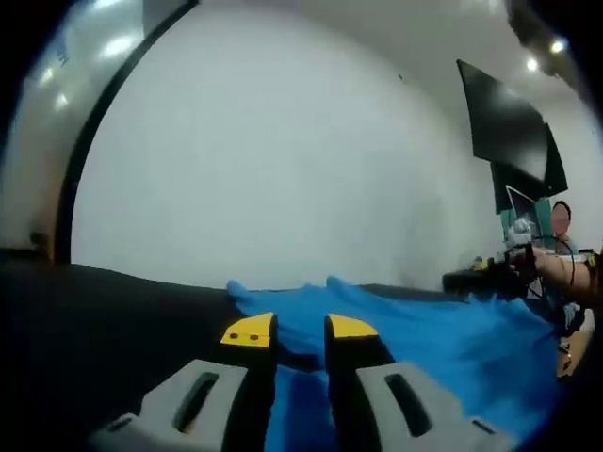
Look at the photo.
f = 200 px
The depth of point x=320, y=223 is 28.1in.
Measured in 3D, the distance from point x=320, y=223 to point x=228, y=70 is 29.5in.
Along the camera's viewing axis, point x=228, y=70 is 23.3in out.
The range from the camera to point x=195, y=74 is 20.9in.
Point x=438, y=304 and point x=459, y=166 differ in depth, and the closer of them is point x=438, y=304.
The depth of point x=382, y=133 is 37.0in.
In camera coordinates, point x=371, y=78 has a depth of 39.0in.
